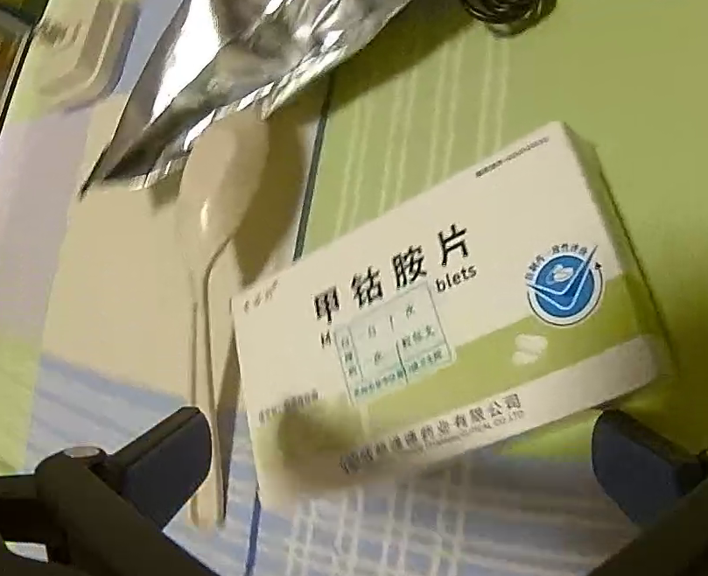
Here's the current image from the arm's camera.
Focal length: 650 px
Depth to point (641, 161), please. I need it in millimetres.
~163 millimetres

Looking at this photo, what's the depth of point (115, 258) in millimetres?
~296 millimetres

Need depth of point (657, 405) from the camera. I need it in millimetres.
~148 millimetres

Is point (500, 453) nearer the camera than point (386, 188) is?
yes

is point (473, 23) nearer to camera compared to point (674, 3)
no

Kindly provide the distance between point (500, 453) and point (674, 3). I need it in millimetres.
~141 millimetres

